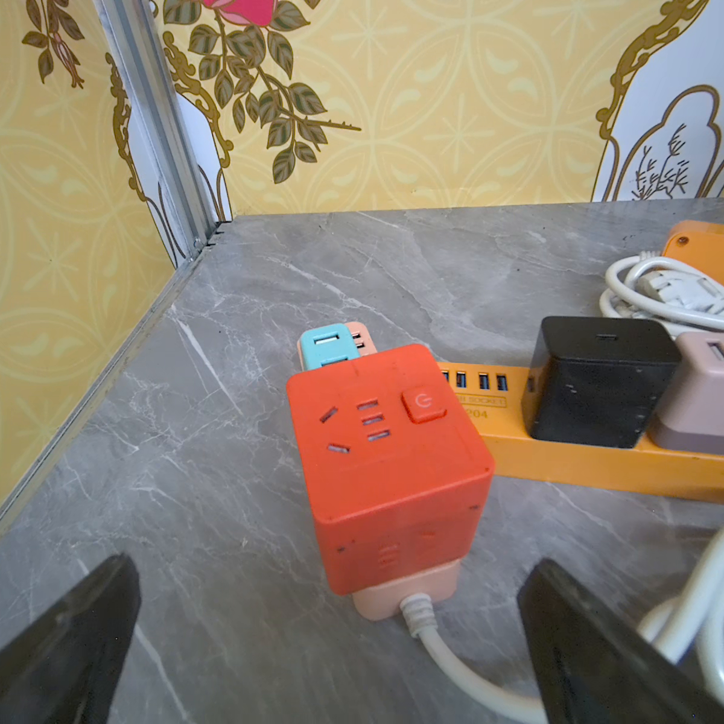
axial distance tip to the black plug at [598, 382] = 82 millimeters
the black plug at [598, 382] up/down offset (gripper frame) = 1 millimeter up
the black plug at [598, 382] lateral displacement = 115 millimeters right
